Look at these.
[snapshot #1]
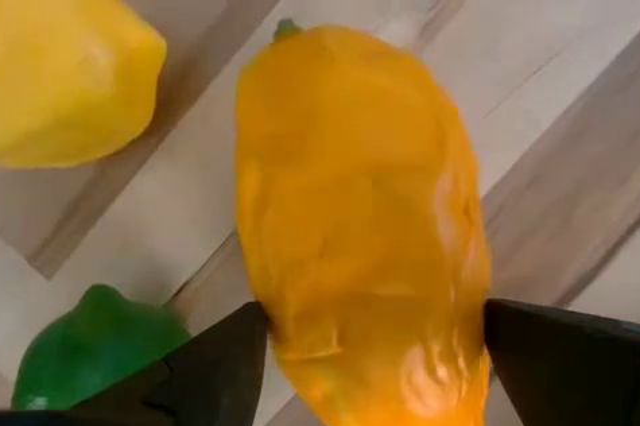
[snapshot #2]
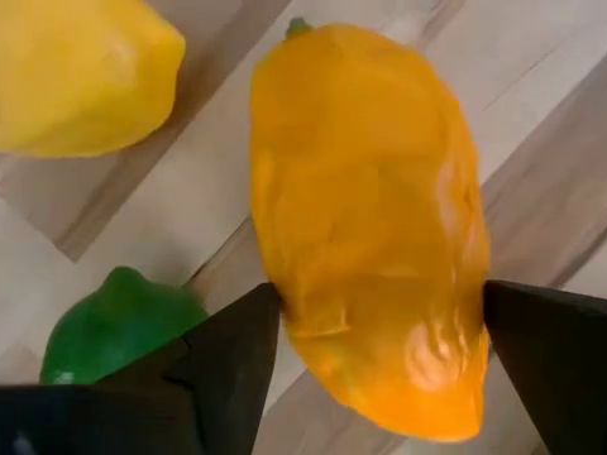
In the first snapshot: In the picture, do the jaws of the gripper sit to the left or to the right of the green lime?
right
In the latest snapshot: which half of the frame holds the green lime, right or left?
left
